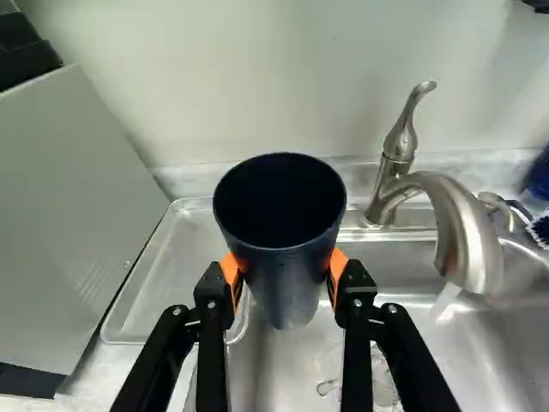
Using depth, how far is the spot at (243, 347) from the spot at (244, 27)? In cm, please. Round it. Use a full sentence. From the spot at (243, 347) to the spot at (244, 27) it is 51 cm.
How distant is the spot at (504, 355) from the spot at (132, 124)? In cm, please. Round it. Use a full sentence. The actual distance between the spot at (132, 124) and the spot at (504, 355) is close to 91 cm.
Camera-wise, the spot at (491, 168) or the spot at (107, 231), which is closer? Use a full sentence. Of the spot at (491, 168) and the spot at (107, 231), the shallower in depth is the spot at (107, 231).
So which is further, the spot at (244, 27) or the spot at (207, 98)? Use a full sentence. Given the spot at (244, 27) and the spot at (207, 98), the farther one from the lens is the spot at (207, 98).
